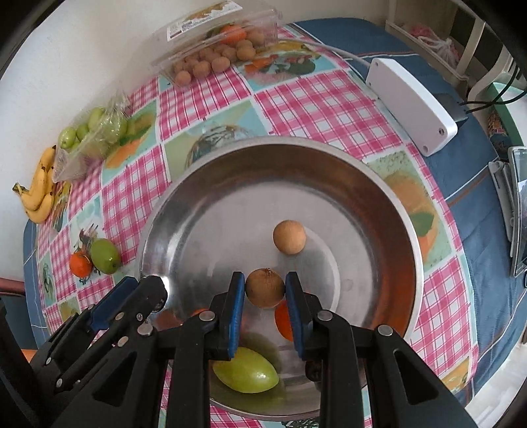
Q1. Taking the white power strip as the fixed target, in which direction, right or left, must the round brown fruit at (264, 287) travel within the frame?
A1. right

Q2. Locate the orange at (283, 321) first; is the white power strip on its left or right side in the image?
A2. right

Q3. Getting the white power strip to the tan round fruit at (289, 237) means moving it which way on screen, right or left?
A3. left

